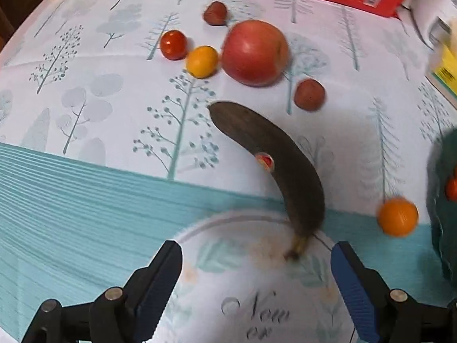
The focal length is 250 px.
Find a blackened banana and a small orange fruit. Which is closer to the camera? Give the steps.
Blackened banana: pixel (279, 171), depth ~ 19.5 cm
Small orange fruit: pixel (202, 62), depth ~ 21.9 cm
Comparison: 19.5 < 21.9
Closer to the camera: blackened banana
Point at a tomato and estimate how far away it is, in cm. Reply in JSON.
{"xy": [173, 45], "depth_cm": 22.3}
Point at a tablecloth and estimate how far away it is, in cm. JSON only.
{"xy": [55, 199], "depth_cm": 18.9}
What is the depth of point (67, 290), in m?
0.17
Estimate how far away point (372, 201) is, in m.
0.23
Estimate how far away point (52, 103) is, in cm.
21.4
